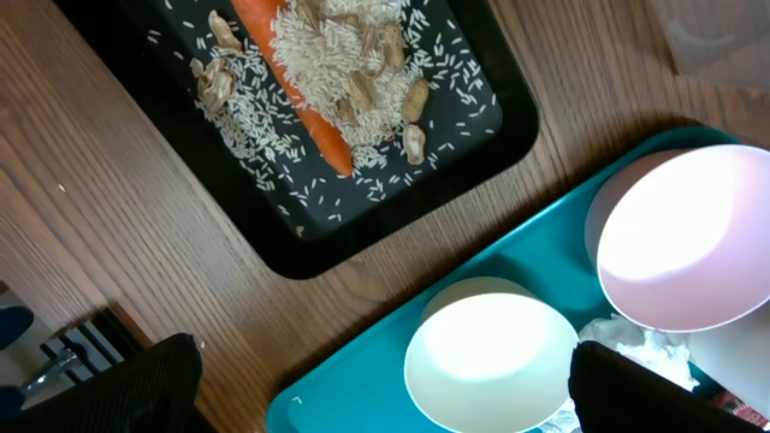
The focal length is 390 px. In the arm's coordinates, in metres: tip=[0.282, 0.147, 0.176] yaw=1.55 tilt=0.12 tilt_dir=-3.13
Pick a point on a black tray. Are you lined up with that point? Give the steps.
Black tray: at (463, 143)
Going straight down, the gripper lands at: (386, 178)
Error right in the image ~ 0.051 m
Error up in the image ~ 0.024 m
Image right, in the arm's axes = (cos(yaw), sin(yaw)) = (cos(1.55), sin(1.55)) = (0.021, 1.000)
Image up, in the arm's axes = (-sin(yaw), cos(yaw)) = (-1.000, 0.021)
Move = error right * image right + error up * image up = 0.051 * (0.021, 1.000) + 0.024 * (-1.000, 0.021) = (-0.023, 0.052) m
Target = tip + move = (0.282, 0.147) + (-0.023, 0.052) = (0.259, 0.199) m
Distance to move = sqrt((-0.023)**2 + 0.052**2) = 0.057 m
Lined up (within 0.02 m)? 0.057 >= 0.02, so no
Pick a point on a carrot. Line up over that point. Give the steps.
Carrot: at (306, 114)
Going straight down, the gripper lands at: (386, 178)
Error right in the image ~ -0.048 m
Error up in the image ~ 0.043 m
Image right, in the arm's axes = (cos(yaw), sin(yaw)) = (cos(1.55), sin(1.55)) = (0.021, 1.000)
Image up, in the arm's axes = (-sin(yaw), cos(yaw)) = (-1.000, 0.021)
Move = error right * image right + error up * image up = -0.048 * (0.021, 1.000) + 0.043 * (-1.000, 0.021) = (-0.044, -0.047) m
Target = tip + move = (0.282, 0.147) + (-0.044, -0.047) = (0.238, 0.100) m
Distance to move = sqrt((-0.044)**2 + (-0.047)**2) = 0.064 m
Lined up to begin with (within 0.02 m)? 0.064 >= 0.02, so no
